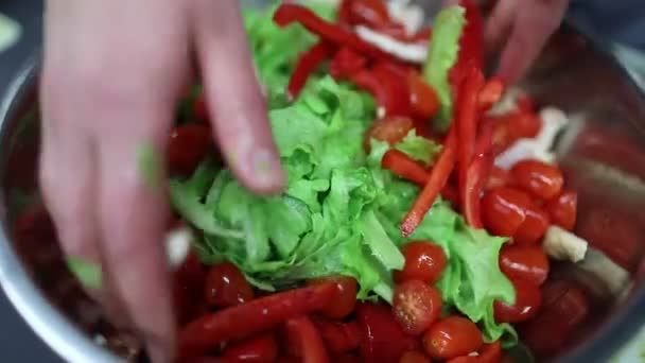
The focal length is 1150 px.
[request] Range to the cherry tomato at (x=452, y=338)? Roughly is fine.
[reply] 0.56 meters or so.
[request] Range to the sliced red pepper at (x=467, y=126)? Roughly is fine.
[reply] 0.61 meters or so.
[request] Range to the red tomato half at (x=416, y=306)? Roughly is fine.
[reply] 0.56 meters or so.
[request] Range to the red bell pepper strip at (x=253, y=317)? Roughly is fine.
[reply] 0.54 meters or so.
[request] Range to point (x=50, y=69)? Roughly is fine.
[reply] 0.42 meters or so.
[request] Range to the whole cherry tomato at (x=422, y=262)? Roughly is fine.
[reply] 0.57 meters or so.
